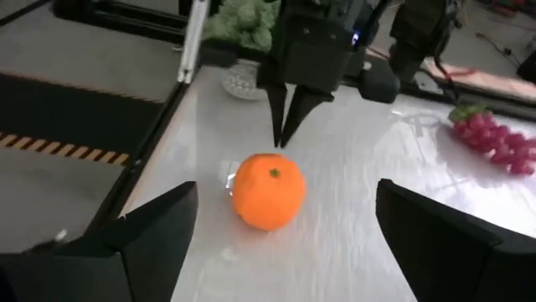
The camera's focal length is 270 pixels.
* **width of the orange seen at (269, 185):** 6.9 cm.
